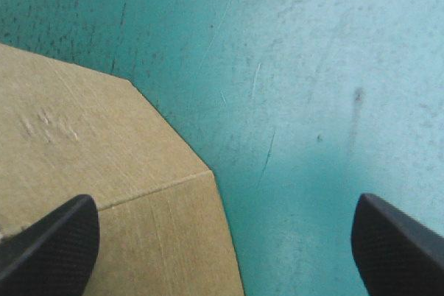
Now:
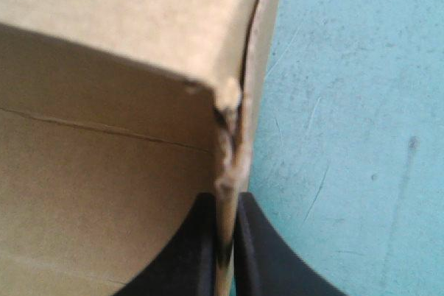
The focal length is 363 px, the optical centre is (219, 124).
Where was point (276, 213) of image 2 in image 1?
[230, 184]
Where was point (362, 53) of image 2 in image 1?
[299, 6]
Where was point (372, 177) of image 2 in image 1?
[319, 137]
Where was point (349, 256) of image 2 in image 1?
[301, 217]
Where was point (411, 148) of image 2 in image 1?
[357, 101]
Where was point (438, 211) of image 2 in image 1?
[391, 163]
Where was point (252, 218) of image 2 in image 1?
on the gripper
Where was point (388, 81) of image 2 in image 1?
[328, 32]
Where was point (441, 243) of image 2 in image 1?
[396, 195]
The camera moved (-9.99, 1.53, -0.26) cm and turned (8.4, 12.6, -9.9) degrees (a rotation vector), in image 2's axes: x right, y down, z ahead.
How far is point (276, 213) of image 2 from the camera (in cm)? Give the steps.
In image 1: (230, 184)
Lens distortion: small
With the camera's turn undone = (230, 184) rotated by (-8.4, -12.6, 9.9) degrees = (132, 236)
Shift in x = 132 - 276 = -144 px
Pixels from centre = 132 - 219 = -87 px
Depth = (focal length * move right - pixels from centre * move ahead) / shift = (363 * (-9.99) - (-87) * (-0.26)) / (-144) = (-3626.37 - 22.62) / (-144) = -3648.99 / (-144) = 25.3 cm
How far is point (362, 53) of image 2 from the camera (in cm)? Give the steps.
In image 1: (299, 6)
Lens distortion: small
With the camera's turn undone = (299, 6) rotated by (-8.4, -12.6, 9.9) degrees = (230, 73)
Shift in x = 230 - 362 = -132 px
Pixels from centre = 230 - 219 = 11 px
Depth = (focal length * move right - pixels from centre * move ahead) / shift = (363 * (-9.99) - 11 * (-0.26)) / (-132) = (-3626.37 - (-2.86)) / (-132) = -3623.51 / (-132) = 27.5 cm
